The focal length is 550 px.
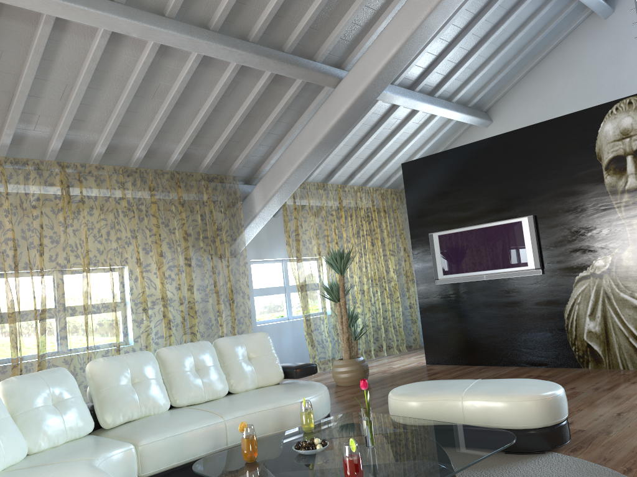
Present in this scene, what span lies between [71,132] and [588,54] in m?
6.29

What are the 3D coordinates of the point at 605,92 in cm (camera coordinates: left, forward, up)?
(-364, 699, 186)

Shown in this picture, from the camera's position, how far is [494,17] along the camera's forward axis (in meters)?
6.41

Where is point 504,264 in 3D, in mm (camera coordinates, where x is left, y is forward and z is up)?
(-2072, 6154, -288)

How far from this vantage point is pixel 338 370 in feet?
20.0

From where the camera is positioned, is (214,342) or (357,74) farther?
(357,74)

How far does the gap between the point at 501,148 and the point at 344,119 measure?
6.01ft

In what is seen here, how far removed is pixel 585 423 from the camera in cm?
371

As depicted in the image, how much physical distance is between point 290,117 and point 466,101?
9.25ft

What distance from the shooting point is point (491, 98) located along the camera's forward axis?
7989 mm

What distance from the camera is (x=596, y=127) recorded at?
5492 millimetres

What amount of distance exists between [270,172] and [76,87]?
2.46m

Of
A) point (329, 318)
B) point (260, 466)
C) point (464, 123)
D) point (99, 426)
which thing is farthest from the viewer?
point (329, 318)

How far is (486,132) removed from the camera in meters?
8.17

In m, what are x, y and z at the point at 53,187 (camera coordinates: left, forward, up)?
(4.83, 10.07, 0.94)

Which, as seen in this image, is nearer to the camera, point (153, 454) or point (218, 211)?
point (153, 454)

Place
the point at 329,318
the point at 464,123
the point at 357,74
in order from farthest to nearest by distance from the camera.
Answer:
1. the point at 329,318
2. the point at 464,123
3. the point at 357,74

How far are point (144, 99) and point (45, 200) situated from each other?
6.22 m

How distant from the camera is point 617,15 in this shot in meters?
6.88

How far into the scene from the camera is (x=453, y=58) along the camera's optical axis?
676 centimetres

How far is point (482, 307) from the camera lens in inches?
252

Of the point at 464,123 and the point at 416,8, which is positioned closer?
the point at 416,8

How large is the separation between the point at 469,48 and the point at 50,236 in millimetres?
8036
